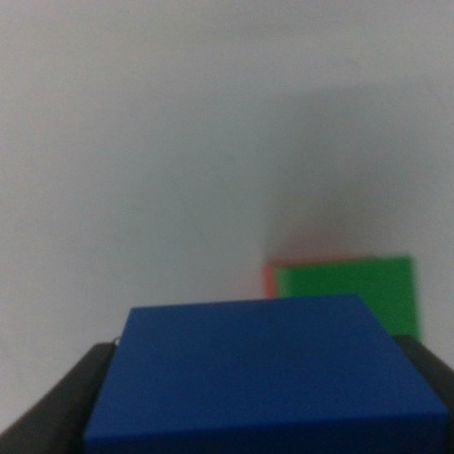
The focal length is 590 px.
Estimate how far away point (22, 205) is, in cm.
32.0
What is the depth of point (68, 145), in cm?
32.2
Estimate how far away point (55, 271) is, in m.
0.319
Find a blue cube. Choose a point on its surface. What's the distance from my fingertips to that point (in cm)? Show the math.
Where the fingertips would meet: pixel (257, 386), depth ≈ 11.9 cm
Blue cube: pixel (278, 383), depth ≈ 12.4 cm
Ahead = object depth − fingertip depth = 12.4 − 11.9 = 0.5 cm
Right of the fingertips ≈ 0.4 cm
Down from the fingertips ≈ 0.0 cm
Straight-line distance = √(ahead² + right² + down²) = √(0.5² + 0.4² + 0.0²) = 0.6 cm
